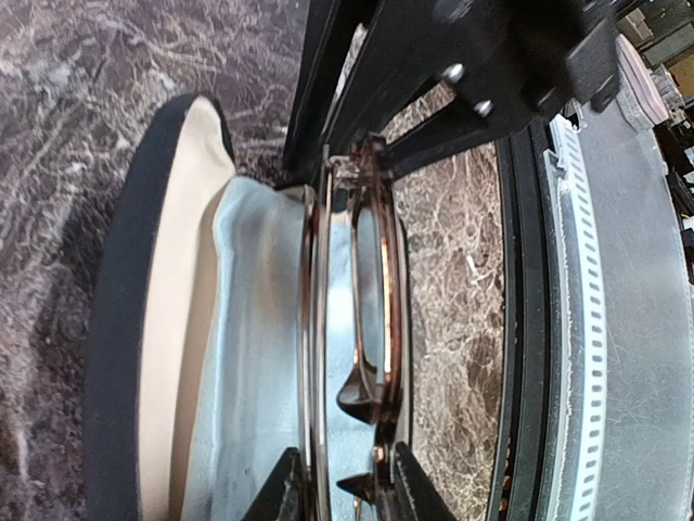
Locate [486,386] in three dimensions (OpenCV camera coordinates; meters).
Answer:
(0.075, 0.063, 0.170)

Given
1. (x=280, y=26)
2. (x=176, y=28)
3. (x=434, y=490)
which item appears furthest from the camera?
(x=280, y=26)

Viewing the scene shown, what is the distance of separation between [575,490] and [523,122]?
0.231 metres

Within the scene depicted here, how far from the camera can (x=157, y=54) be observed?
0.462ft

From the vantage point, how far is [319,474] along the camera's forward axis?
0.079 m

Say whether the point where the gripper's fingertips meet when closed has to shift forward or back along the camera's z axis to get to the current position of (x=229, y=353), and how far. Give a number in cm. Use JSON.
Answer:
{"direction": "forward", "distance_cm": 2.6}

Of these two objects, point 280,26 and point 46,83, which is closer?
point 46,83

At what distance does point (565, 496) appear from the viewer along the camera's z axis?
0.570 ft

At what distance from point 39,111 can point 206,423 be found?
0.464 feet

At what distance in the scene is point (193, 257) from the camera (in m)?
0.121

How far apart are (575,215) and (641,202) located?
22.1 centimetres

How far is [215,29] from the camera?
0.158 metres

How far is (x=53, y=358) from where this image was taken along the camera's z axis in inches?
3.82

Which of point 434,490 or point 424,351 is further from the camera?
point 424,351

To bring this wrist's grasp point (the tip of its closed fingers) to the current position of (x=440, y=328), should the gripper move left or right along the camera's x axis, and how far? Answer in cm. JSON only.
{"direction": "right", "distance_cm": 4.5}

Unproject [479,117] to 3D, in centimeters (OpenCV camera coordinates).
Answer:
(4.6, -4.7, 10.9)

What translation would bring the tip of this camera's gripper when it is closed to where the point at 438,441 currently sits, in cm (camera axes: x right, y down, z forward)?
(4.3, 2.7, 5.8)

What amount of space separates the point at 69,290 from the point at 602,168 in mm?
429

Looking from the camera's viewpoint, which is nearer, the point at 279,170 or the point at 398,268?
the point at 398,268

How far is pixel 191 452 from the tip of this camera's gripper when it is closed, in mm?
52

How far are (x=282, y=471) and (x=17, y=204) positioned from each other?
0.425 ft

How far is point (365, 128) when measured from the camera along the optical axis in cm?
9.8

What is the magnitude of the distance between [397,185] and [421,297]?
0.056 meters

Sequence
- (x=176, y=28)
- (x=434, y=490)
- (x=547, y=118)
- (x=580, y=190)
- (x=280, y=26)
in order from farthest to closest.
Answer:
(x=580, y=190) → (x=280, y=26) → (x=176, y=28) → (x=547, y=118) → (x=434, y=490)

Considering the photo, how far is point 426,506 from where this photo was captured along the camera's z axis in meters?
0.061

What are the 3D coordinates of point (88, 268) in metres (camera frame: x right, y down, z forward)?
(-0.087, 0.002, 0.110)

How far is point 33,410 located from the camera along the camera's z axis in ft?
0.290
